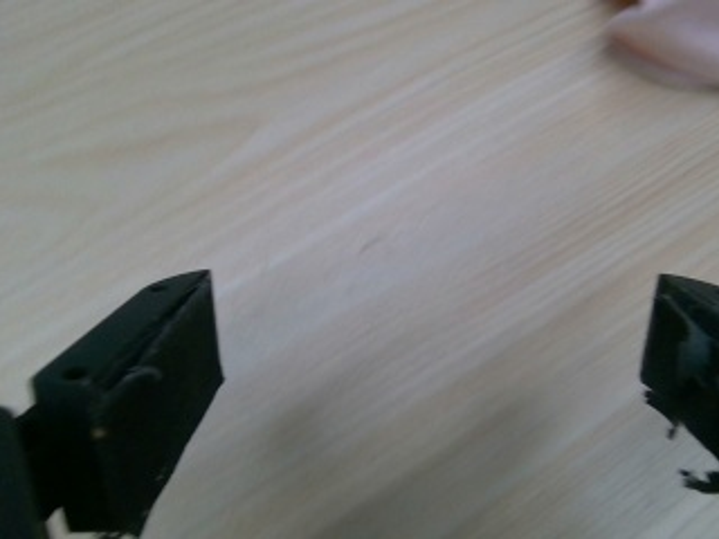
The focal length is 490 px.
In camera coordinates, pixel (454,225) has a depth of 14.3 centimeters.
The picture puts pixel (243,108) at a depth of 16.5 centimeters.
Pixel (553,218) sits 14.3 centimeters from the camera.
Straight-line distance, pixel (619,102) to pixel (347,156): 9.6 centimeters.
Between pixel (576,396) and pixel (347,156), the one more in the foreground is pixel (576,396).
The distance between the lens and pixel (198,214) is 14.7 centimeters.
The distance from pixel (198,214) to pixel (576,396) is 11.6 centimeters.
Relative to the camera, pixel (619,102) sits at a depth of 16.3 centimeters.
